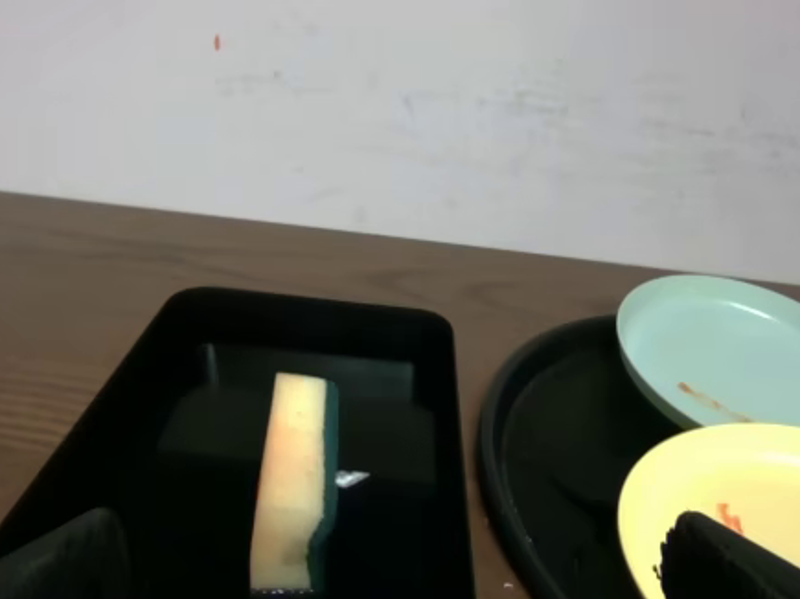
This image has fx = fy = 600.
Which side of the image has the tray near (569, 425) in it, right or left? right
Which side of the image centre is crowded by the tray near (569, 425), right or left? right
